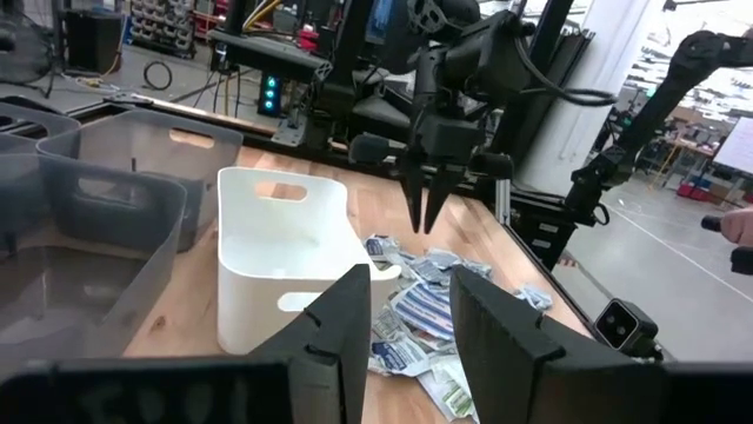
how far from the white dish at x=284, y=252 are the gripper tips right now
No need to be exact.
Answer:
Around 341 millimetres
